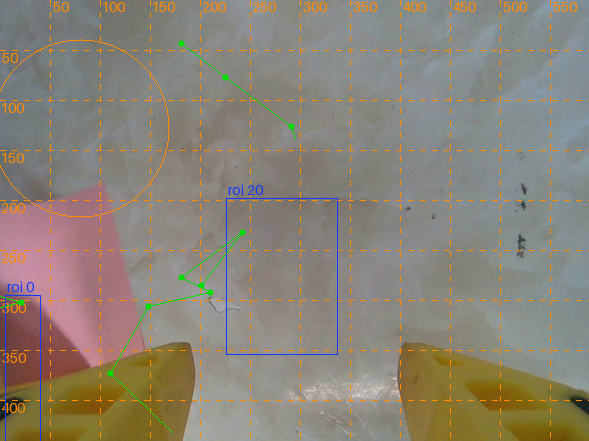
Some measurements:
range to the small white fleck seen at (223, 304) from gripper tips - 7.0 cm
